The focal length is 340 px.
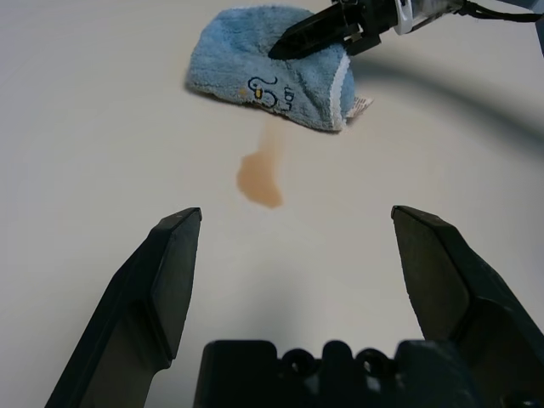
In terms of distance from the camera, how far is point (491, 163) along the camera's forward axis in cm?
32.8

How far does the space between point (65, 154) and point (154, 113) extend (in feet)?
0.253

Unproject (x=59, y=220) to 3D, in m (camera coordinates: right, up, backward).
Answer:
(-0.128, -0.009, -0.201)

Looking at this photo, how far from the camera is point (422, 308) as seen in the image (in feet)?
0.322

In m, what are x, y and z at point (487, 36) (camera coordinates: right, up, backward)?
(0.329, 0.260, -0.509)

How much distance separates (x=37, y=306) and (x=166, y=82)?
0.708 feet

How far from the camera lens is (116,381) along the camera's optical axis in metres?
0.068

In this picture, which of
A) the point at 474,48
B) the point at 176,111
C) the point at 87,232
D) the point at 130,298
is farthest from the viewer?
the point at 474,48

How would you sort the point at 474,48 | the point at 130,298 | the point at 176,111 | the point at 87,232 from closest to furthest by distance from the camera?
the point at 130,298 → the point at 87,232 → the point at 176,111 → the point at 474,48

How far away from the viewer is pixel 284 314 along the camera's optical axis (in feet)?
0.636

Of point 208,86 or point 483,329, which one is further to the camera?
point 208,86

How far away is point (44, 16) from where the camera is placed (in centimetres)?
33.0

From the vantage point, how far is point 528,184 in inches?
12.54

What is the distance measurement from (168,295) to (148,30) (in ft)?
1.175

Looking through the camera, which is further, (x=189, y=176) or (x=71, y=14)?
(x=71, y=14)

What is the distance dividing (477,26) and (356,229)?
1.604ft

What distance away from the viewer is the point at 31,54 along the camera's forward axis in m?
0.290

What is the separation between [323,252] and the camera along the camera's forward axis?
8.90 inches

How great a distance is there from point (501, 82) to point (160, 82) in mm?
417

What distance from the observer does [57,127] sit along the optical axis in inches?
9.73

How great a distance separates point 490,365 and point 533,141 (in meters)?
0.387

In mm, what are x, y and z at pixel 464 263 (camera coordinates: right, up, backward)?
(48, -14, -83)

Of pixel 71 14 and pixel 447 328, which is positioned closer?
pixel 447 328
